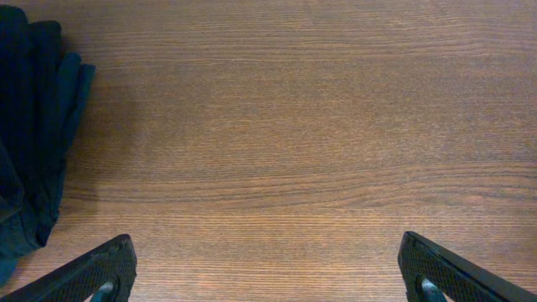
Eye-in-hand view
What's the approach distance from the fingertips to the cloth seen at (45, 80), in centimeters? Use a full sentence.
Along where the gripper points, the separation between its tips and the cloth is 21.2 cm.
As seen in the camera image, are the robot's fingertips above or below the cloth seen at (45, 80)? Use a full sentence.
The robot's fingertips appear below the cloth seen at (45, 80) in the camera image.
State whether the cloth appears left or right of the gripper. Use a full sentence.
Measured against the claw, the cloth lies left.
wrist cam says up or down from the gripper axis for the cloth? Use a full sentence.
To point straight at the cloth, the robot's hand shifts in its camera picture up.
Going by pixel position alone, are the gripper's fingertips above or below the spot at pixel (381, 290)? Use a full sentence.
In the photo, the gripper's fingertips are above the spot at pixel (381, 290).
